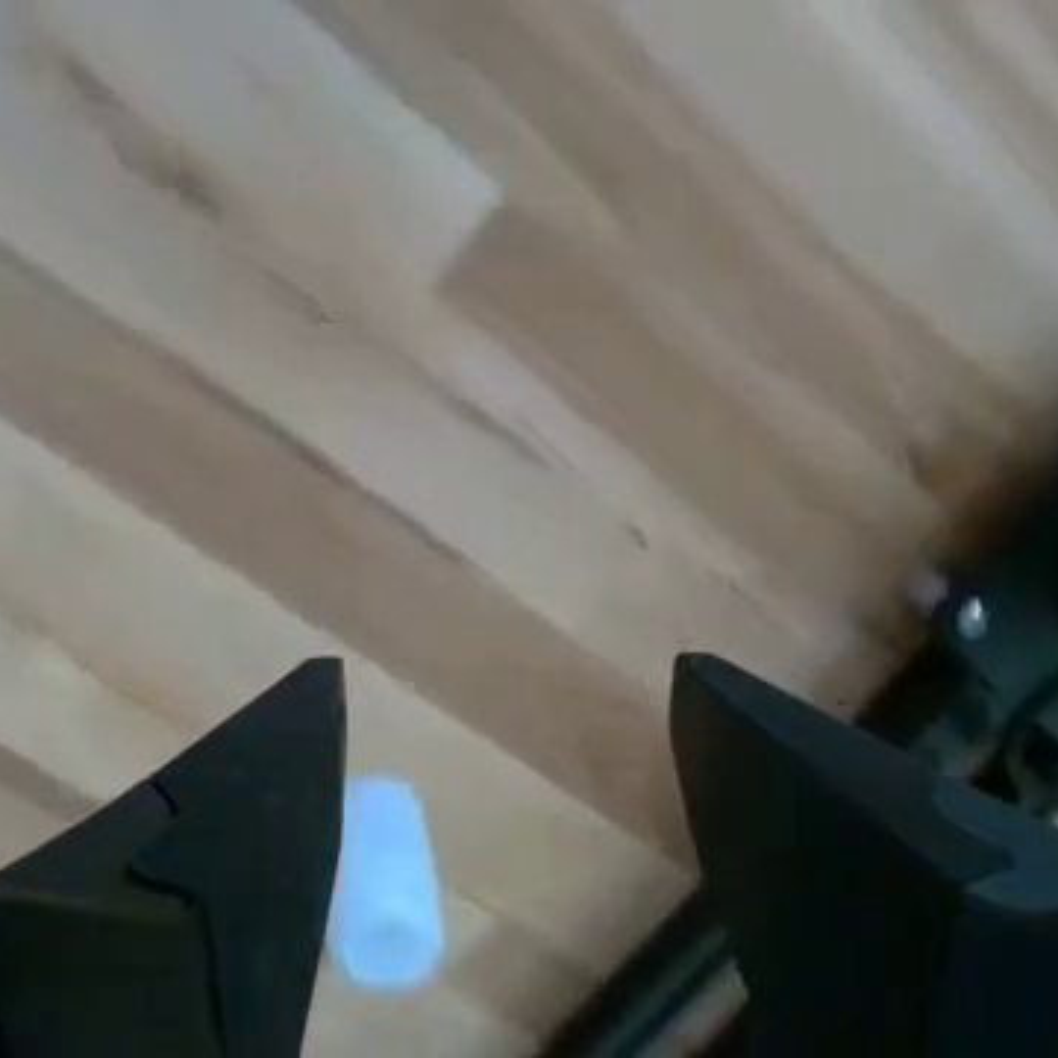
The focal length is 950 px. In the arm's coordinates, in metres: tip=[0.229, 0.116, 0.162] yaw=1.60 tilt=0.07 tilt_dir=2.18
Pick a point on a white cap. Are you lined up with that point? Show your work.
White cap: at (386, 909)
Going straight down, the gripper lands at: (435, 406)
Offset right in the picture: about -0.017 m
Offset up in the picture: about -0.123 m
Picture right, in the arm's axes = (cos(yaw), sin(yaw)) = (cos(1.60), sin(1.60)) = (-0.029, 1.000)
Picture up, in the arm's axes = (-sin(yaw), cos(yaw)) = (-1.000, -0.029)
Move = offset right * picture right + offset up * picture up = -0.017 * (-0.029, 1.000) + (-0.123) * (-1.000, -0.029) = (0.123, -0.013) m
New position = tip + move = (0.229, 0.116) + (0.123, -0.013) = (0.352, 0.103) m
Distance to move = sqrt(0.123^2 + (-0.013)^2) = 0.124 m
Lined up (within 0.02 m)? 0.124 >= 0.02, so no
